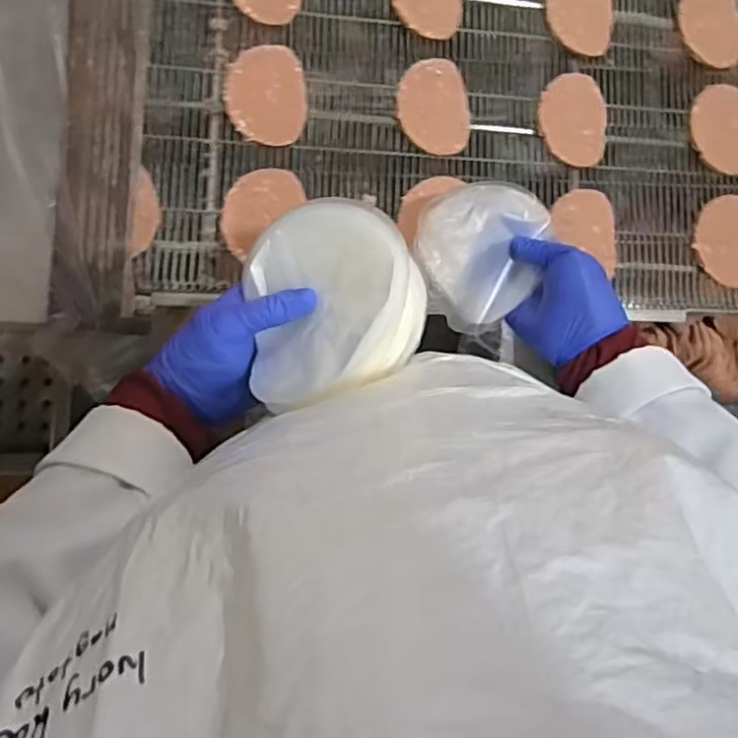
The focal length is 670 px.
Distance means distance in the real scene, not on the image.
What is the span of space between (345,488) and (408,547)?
0.038m

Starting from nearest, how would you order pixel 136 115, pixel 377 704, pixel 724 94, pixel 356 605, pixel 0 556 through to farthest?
1. pixel 377 704
2. pixel 356 605
3. pixel 0 556
4. pixel 136 115
5. pixel 724 94

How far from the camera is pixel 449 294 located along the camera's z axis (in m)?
0.511

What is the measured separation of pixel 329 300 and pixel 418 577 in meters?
0.276

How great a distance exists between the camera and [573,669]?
139mm

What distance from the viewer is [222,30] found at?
61.3 cm

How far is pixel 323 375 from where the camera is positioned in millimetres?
379

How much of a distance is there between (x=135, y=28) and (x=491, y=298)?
1.155 ft

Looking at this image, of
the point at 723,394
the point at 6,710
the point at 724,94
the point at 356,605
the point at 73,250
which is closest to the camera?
the point at 356,605

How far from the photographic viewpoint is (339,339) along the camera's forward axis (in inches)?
15.37

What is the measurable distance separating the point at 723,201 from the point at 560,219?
0.567 ft

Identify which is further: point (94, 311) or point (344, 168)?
point (344, 168)

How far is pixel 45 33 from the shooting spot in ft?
1.291

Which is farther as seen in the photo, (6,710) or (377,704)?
(6,710)

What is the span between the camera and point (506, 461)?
0.720ft

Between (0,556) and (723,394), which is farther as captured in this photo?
(723,394)

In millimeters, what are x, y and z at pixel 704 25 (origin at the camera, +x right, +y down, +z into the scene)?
(345, -353, 622)

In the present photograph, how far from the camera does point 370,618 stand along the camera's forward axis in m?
0.144

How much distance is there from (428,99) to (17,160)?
0.362 meters

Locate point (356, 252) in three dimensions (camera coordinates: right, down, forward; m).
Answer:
(-0.006, -0.071, 0.400)

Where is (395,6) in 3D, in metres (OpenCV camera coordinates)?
(0.027, -0.347, 0.605)

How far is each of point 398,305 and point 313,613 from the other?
0.821 feet

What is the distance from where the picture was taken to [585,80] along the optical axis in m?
0.612
